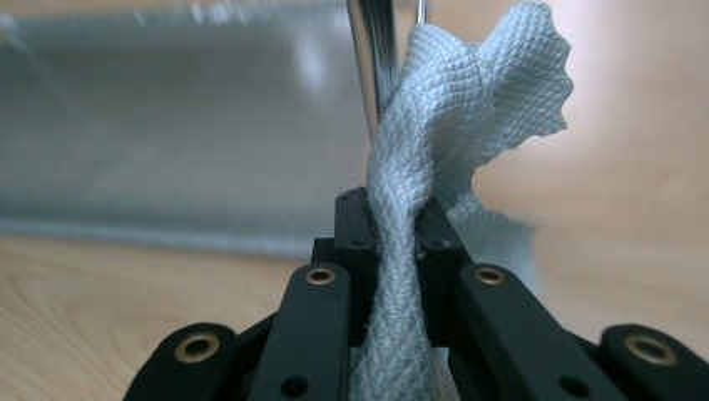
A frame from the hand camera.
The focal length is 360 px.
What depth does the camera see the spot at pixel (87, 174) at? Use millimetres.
244

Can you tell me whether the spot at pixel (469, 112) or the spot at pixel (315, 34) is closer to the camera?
spot at pixel (469, 112)

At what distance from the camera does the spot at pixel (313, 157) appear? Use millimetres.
225

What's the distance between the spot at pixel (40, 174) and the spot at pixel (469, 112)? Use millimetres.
291

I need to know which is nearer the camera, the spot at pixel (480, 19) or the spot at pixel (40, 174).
spot at pixel (40, 174)

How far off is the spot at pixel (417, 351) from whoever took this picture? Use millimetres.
76

